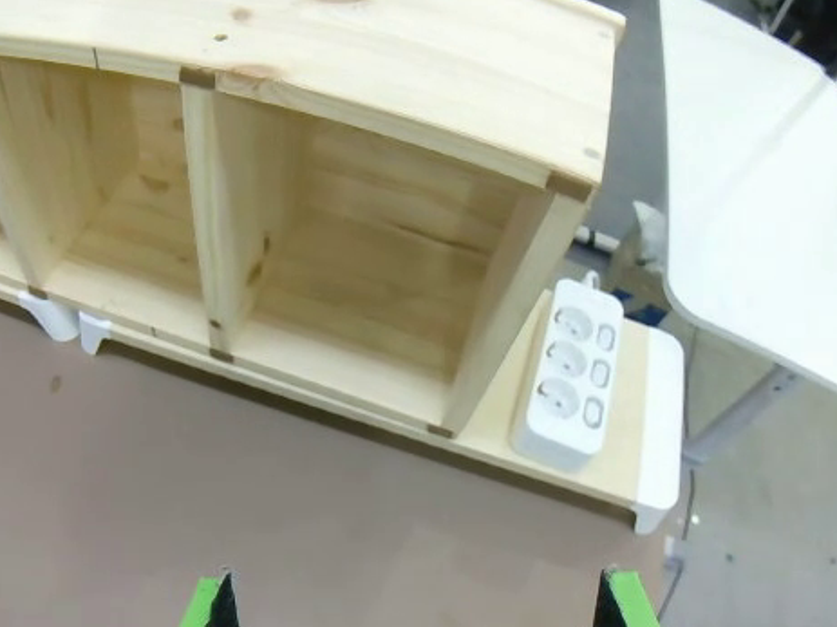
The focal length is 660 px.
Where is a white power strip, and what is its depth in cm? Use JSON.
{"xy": [566, 400], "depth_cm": 53.0}
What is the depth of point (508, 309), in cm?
38.2
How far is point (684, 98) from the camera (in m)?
1.042
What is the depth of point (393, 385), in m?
0.532
